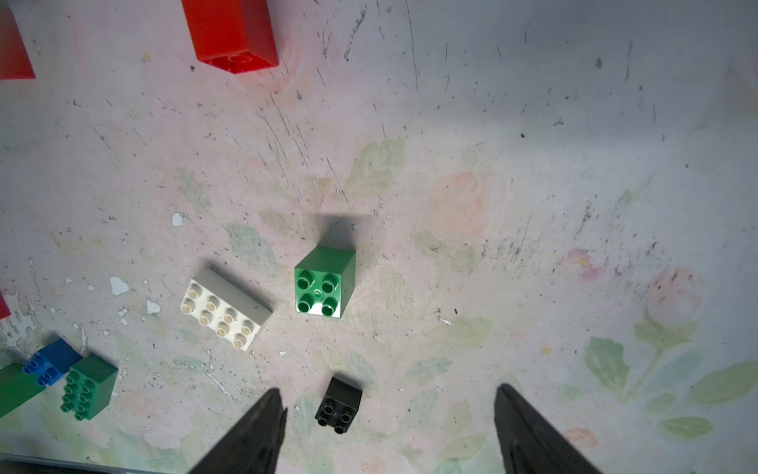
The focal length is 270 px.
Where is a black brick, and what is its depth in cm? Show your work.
Location: (340, 404)
Endpoints: (322, 398), (355, 415)
Apparent span = sqrt((355 - 322)^2 + (415 - 398)^2) = 37 px
Actual span: about 3.1 cm
Distance = focal length * actual span / apparent span = 270 * 3.1 / 37 = 22.6 cm
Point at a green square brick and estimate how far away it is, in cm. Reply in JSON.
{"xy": [324, 283], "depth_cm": 16.9}
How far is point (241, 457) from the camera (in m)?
0.068
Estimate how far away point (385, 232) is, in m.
0.197
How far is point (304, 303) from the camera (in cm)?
17.8
